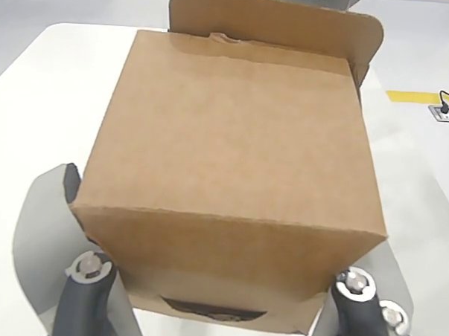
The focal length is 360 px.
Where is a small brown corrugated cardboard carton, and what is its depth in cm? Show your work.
Position in the image: (230, 185)
Endpoints: (97, 135), (376, 182)
Size in pixels = √((376 - 97)² + (182 - 135)²) = 283 px
True size ≈ 7.3 cm
Distance from the camera = focal length · true size / size in pixels = 360 · 7.3 / 283 = 9.3 cm
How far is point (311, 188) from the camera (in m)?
0.09
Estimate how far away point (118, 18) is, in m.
2.25
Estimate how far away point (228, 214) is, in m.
0.08
